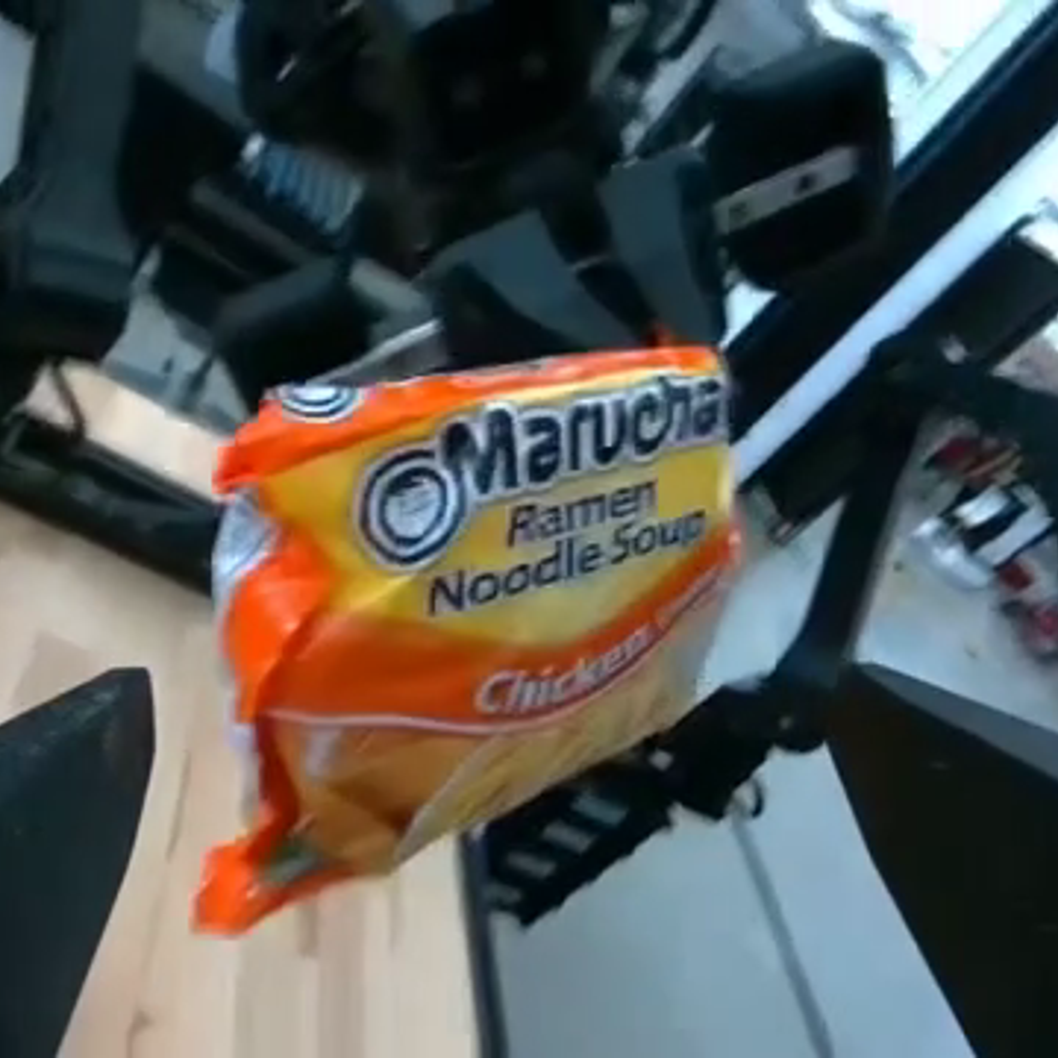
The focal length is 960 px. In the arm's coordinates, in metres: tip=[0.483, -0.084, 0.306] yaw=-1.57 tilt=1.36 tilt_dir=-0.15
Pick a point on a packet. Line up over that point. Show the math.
Packet: pixel (474, 562)
Spot straight below the gripper: below the image
Error right in the image ≈ 0.012 m
Error up in the image ≈ 0.054 m
Image right, in the arm's axes = (cos(yaw), sin(yaw)) = (cos(-1.57), sin(-1.57)) = (0.001, -1.000)
Image up, in the arm's axes = (-sin(yaw), cos(yaw)) = (1.000, 0.001)
Move = error right * image right + error up * image up = 0.012 * (0.001, -1.000) + 0.054 * (1.000, 0.001) = (0.054, -0.012) m
Goal = tip + move = (0.483, -0.084) + (0.054, -0.012) = (0.537, -0.096) m
Distance to move = sqrt(0.054^2 + (-0.012)^2) = 0.055 m
Lined up before moving (within 0.02 m)? 0.055 >= 0.02, so no
